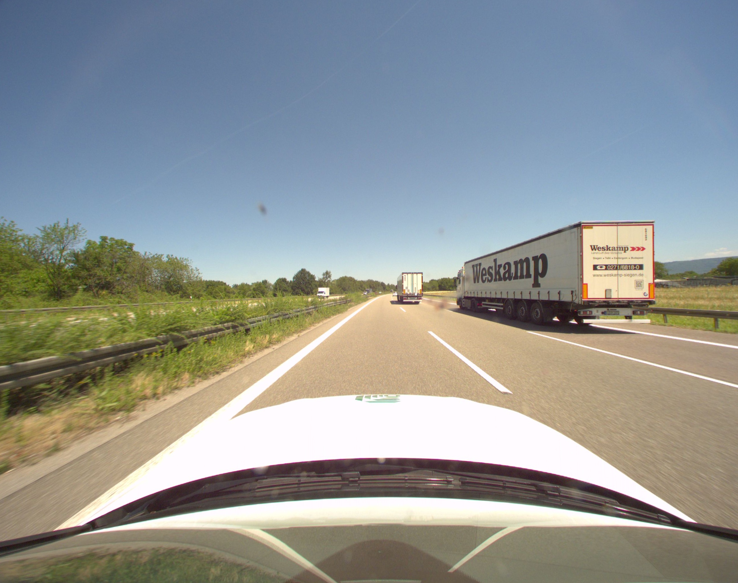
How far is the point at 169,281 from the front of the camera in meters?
40.6

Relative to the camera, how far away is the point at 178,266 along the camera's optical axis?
4409 centimetres

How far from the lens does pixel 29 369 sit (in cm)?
337

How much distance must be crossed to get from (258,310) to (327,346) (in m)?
3.77

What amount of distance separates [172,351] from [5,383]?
94.7 inches

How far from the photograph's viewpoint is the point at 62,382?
380cm

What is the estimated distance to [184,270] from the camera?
154 ft

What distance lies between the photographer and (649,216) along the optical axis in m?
8.83

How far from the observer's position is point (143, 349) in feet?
16.5

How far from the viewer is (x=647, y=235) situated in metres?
8.82

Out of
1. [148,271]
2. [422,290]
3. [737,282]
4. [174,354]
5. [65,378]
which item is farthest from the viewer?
[737,282]

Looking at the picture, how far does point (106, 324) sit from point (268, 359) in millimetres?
2926

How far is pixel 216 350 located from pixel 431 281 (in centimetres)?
2997

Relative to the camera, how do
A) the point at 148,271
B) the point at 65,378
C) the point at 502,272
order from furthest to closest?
the point at 148,271
the point at 502,272
the point at 65,378

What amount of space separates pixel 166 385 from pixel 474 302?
65.5 feet

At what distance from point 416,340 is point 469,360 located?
8.32ft

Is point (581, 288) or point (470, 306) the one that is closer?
point (581, 288)

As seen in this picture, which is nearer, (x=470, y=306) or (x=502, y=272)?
(x=502, y=272)

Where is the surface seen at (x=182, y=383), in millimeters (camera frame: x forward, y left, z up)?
(4682, 3247, -1558)

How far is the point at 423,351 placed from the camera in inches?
274

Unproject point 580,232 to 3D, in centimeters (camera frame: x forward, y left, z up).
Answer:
(984, -736, 203)

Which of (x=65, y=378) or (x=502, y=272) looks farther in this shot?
(x=502, y=272)

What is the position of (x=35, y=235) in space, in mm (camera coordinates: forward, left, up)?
(28663, 35172, 5531)
